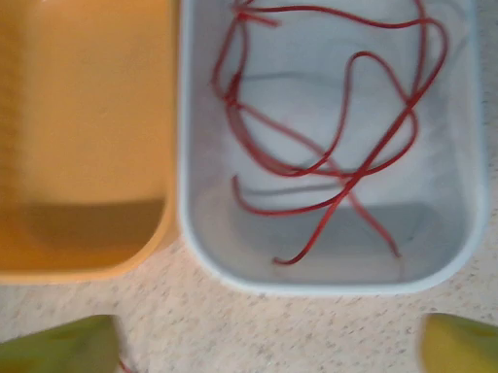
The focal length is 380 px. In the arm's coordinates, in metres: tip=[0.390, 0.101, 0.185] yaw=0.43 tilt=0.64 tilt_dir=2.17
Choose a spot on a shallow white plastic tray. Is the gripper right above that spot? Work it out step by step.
Shallow white plastic tray: at (428, 199)
Where the gripper would land: (294, 295)
Error right in the picture ≈ 0.087 m
Error up in the picture ≈ 0.056 m
Picture right, in the arm's axes = (cos(yaw), sin(yaw)) = (cos(0.43), sin(0.43)) = (0.909, 0.417)
Picture up, in the arm's axes = (-sin(yaw), cos(yaw)) = (-0.417, 0.909)
Move = error right × picture right + error up × picture up = 0.087 × (0.909, 0.417) + 0.056 × (-0.417, 0.909) = (0.056, 0.087) m
New position = tip + move = (0.390, 0.101) + (0.056, 0.087) = (0.446, 0.188) m
Distance to move = √(0.056² + 0.087²) = 0.103 m
Lined up (within 0.02 m)? 0.103 ≥ 0.02, so no
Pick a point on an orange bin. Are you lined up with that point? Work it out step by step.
Orange bin: at (64, 42)
Where the gripper would land: (294, 295)
Error right in the picture ≈ -0.185 m
Error up in the picture ≈ 0.192 m
Picture right, in the arm's axes = (cos(yaw), sin(yaw)) = (cos(0.43), sin(0.43)) = (0.909, 0.417)
Picture up, in the arm's axes = (-sin(yaw), cos(yaw)) = (-0.417, 0.909)
Move = error right × picture right + error up × picture up = -0.185 × (0.909, 0.417) + 0.192 × (-0.417, 0.909) = (-0.248, 0.097) m
New position = tip + move = (0.390, 0.101) + (-0.248, 0.097) = (0.142, 0.198) m
Distance to move = √((-0.248)² + 0.097²) = 0.266 m
Lined up (within 0.02 m)? 0.266 ≥ 0.02, so no
